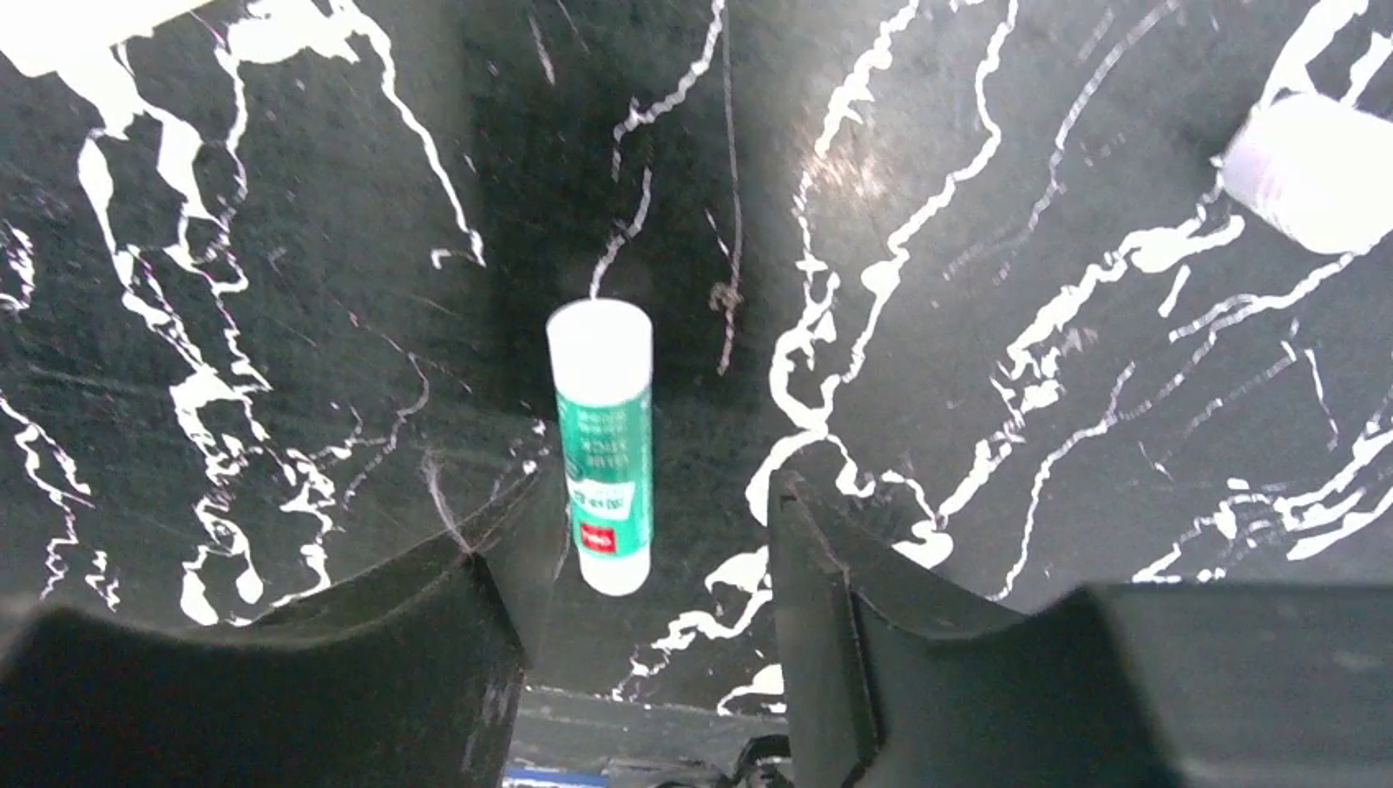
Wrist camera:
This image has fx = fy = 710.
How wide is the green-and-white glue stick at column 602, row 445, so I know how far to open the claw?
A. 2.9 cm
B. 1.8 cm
B. 1.8 cm
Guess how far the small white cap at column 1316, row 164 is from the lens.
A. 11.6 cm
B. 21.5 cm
A. 11.6 cm
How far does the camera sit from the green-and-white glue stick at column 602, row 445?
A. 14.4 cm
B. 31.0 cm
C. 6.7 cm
A. 14.4 cm
